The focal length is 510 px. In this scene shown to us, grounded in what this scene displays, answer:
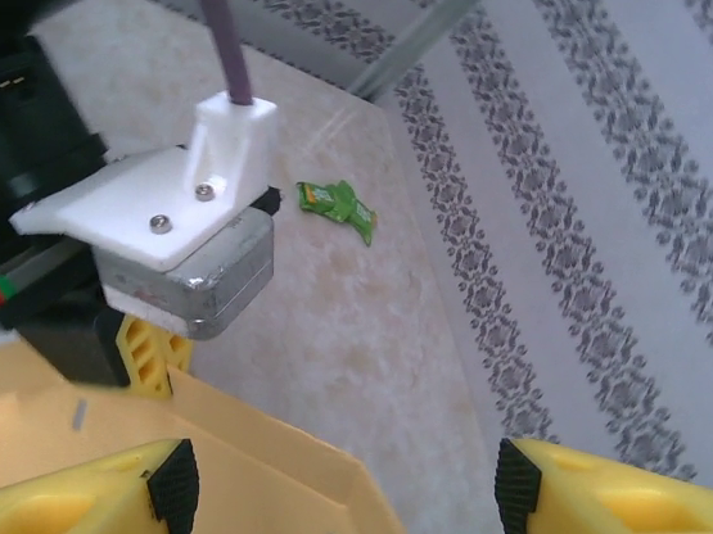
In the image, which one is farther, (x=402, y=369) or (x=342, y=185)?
(x=342, y=185)

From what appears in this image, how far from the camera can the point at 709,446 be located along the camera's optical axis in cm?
51.7

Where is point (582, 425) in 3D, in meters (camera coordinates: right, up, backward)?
(0.273, -0.192, -0.610)

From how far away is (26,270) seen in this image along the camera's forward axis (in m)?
0.15

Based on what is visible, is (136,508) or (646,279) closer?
(136,508)

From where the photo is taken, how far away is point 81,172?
6.84 inches

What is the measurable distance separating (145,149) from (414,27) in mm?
525

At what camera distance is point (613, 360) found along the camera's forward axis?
0.59m

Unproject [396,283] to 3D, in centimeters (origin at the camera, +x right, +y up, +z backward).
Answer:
(5.7, -2.3, -72.6)

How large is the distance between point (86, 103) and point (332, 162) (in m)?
0.34

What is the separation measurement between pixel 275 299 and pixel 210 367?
11.8 centimetres

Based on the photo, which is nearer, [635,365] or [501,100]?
[635,365]

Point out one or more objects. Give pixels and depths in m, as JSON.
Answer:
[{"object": "sheet", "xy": [243, 475], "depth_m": 0.239}]

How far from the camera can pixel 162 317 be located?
0.502 ft

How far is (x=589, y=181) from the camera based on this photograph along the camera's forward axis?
644 mm

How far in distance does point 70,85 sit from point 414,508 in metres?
0.58

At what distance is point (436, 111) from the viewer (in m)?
0.84

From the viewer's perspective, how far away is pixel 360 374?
1.969 feet
